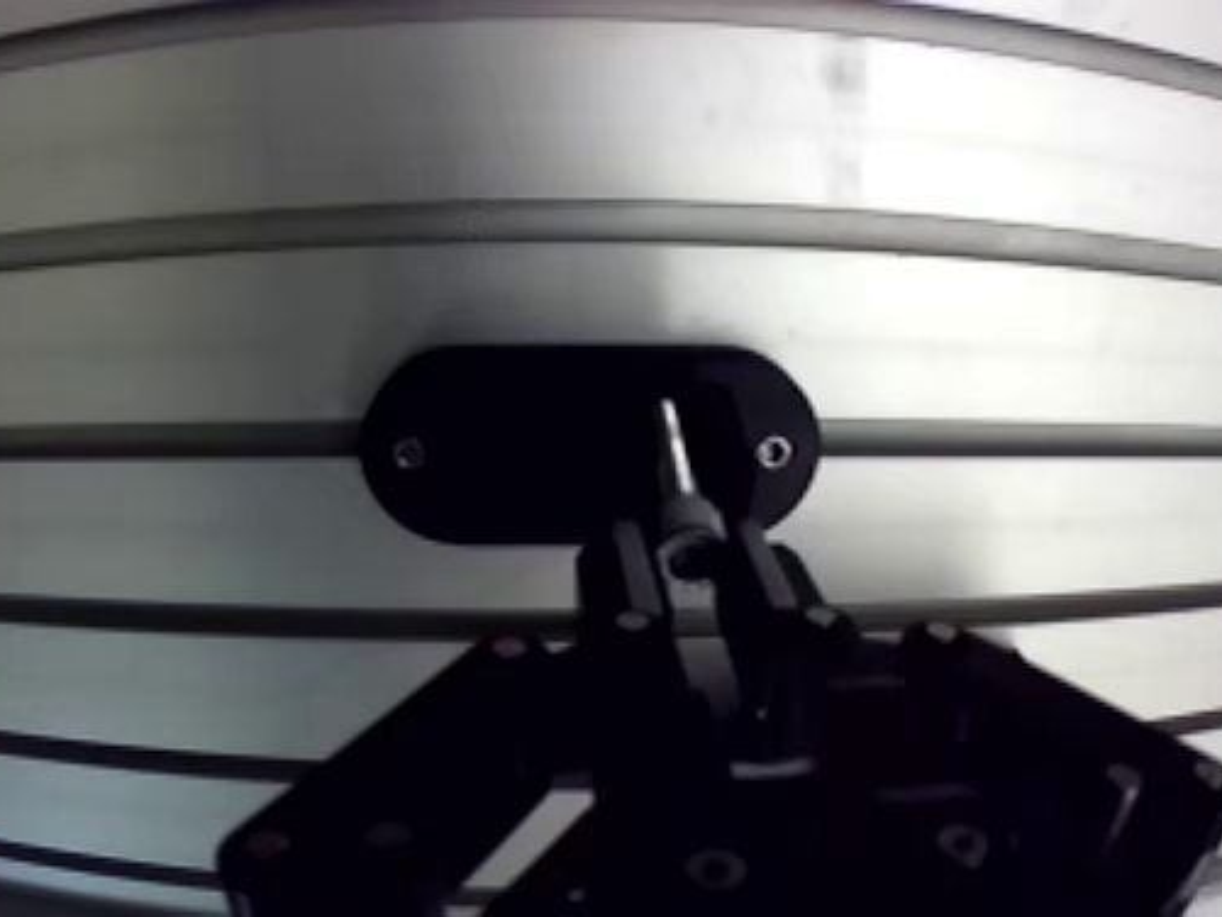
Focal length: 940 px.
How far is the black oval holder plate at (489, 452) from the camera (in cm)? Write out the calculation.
Physical size ≈ 10.6 cm
Edge pixels: (354, 445), (820, 445)
Apparent size = 820 - 354 = 466 px
Distance = focal length × physical size / apparent size = 940 × 10.6 / 466 = 21.4 cm
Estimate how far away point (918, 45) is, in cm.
18.3
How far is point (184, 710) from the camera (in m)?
0.248
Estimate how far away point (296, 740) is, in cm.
25.0
